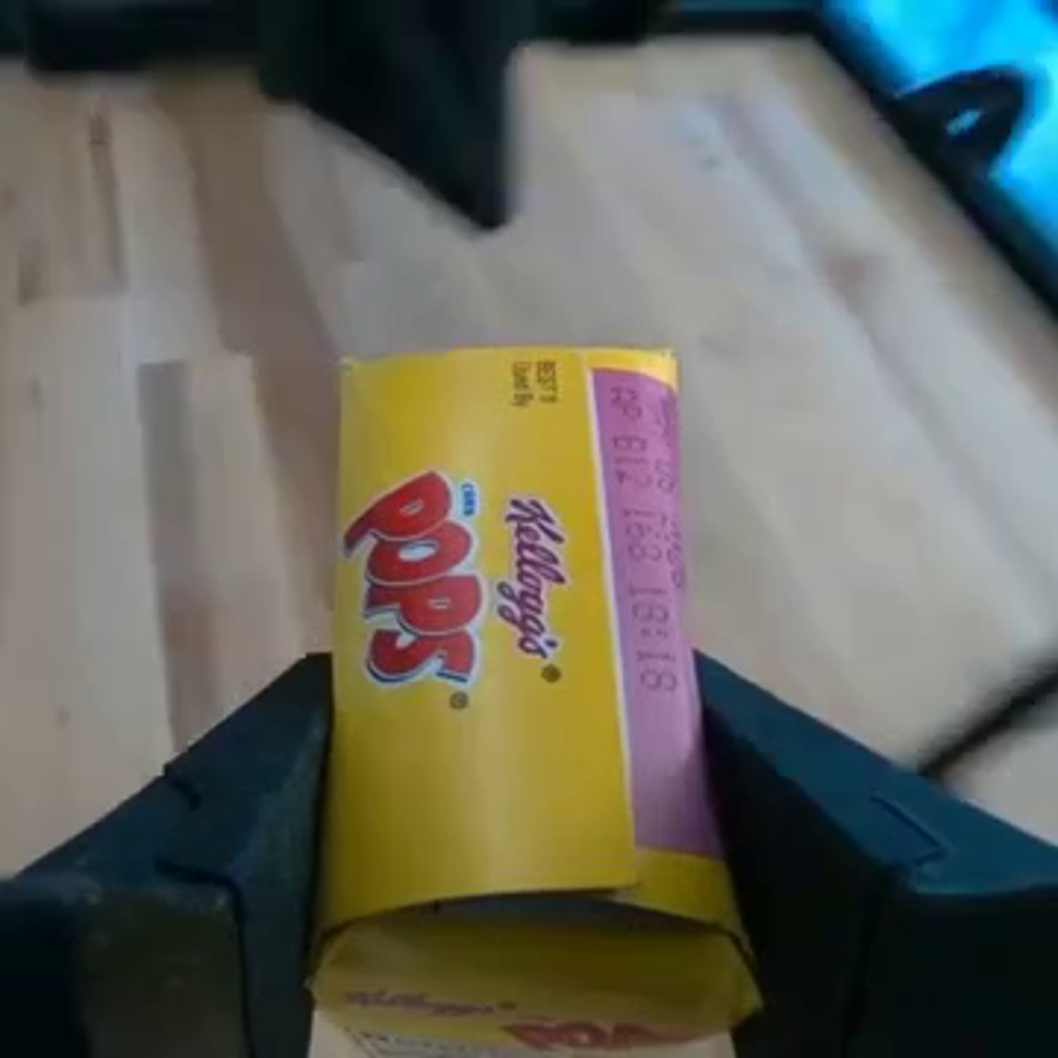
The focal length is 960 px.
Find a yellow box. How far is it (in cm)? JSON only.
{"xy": [533, 930], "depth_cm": 8.3}
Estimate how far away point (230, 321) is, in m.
0.383
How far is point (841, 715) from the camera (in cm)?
31.1
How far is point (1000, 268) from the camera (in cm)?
45.9
